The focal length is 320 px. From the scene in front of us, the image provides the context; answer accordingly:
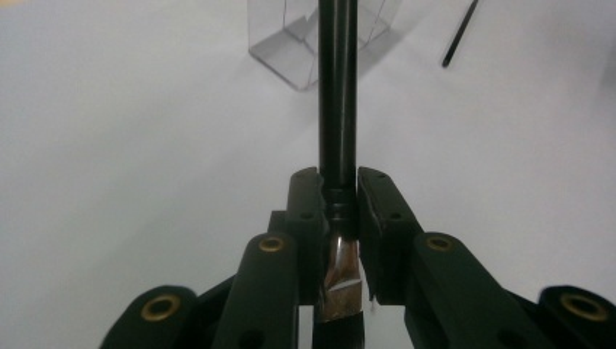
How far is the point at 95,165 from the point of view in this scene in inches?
6.91

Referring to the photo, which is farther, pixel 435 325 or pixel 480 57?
pixel 480 57

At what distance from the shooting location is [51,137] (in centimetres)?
17.9

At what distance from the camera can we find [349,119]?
0.266 ft

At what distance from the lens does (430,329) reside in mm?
63

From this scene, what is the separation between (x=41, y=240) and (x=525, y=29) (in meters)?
0.43

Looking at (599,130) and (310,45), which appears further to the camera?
(599,130)

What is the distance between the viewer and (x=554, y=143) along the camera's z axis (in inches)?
9.75

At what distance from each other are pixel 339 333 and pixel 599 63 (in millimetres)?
392

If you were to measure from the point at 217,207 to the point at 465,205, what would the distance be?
0.512 ft

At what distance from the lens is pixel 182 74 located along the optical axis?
0.714 ft

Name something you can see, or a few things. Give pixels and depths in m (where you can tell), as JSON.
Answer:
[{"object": "clear divided organizer", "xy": [291, 44]}, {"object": "brush", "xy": [337, 95], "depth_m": 0.079}]

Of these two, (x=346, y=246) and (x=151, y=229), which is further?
(x=151, y=229)

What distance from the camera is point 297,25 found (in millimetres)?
196

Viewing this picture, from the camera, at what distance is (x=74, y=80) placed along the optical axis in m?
0.20

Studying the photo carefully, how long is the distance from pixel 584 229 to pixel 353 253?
0.21m

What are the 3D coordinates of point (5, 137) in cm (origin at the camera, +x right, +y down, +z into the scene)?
(-16.9, -2.1, 17.5)

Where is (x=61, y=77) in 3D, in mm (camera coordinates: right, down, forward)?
(-158, -62, 200)
